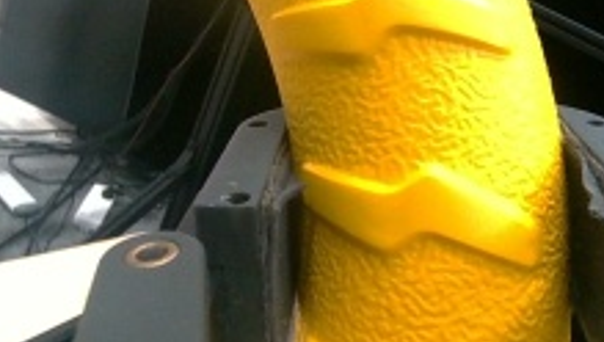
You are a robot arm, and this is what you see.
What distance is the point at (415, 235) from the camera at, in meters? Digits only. 0.080
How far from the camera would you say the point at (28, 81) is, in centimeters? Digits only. 208.0
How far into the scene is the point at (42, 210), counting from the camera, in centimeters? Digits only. 175.5
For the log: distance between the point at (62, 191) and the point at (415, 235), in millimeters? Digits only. 1902
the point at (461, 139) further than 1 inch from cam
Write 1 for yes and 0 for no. 1
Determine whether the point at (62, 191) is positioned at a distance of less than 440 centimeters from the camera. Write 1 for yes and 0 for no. 1
